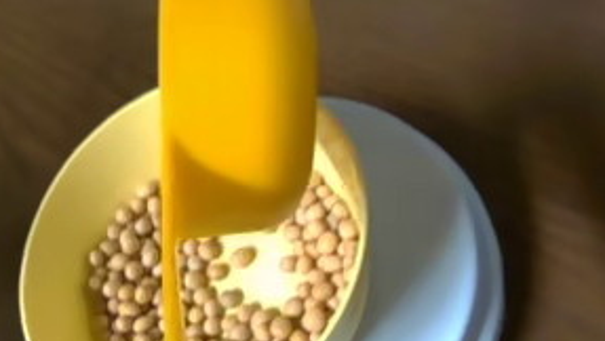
What's the straight distance from the spot at pixel (584, 53) over to the bowl at (53, 259) (centimeters)? No need to be exact.
21

How much more depth does the bowl at (53, 259) have than the yellow scoop at (237, 81) (centimeters)? No need to be exact.
10

how far away is the spot at pixel (591, 81) from the camera in this shot
In centimeters, please. No need to be exact.
28

What's the front-to-back distance from the spot at pixel (201, 333) to the spot at pixel (456, 93), relative to the camera (centimeters)? No need to be exact.
7

How much distance lies between the spot at pixel (201, 333) and the spot at pixel (502, 318), point to point (centimeters)? No need to be exact.
10

Which one is closer to the lens, the spot at pixel (154, 116) or the spot at pixel (584, 53), in this image?
spot at pixel (154, 116)

